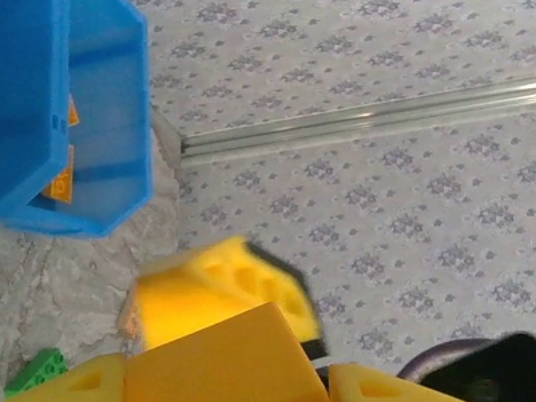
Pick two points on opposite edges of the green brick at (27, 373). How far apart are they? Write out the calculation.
Physical size ≈ 5.8 cm
Opposite edges: (6, 384), (63, 356)
Size in the image = √((63 - 6)² + (384 - 356)²) = 64 px
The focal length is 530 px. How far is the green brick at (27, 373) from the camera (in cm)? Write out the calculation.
Depth = focal length · physical size / size in the image = 530 · 5.8 / 64 = 48.0 cm
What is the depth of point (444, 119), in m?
0.846
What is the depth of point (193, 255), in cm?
13.6
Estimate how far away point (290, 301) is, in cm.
16.5
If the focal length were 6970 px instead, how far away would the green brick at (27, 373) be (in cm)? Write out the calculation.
Depth = focal length · physical size / size in the image = 6970 · 5.8 / 64 = 631.7 cm
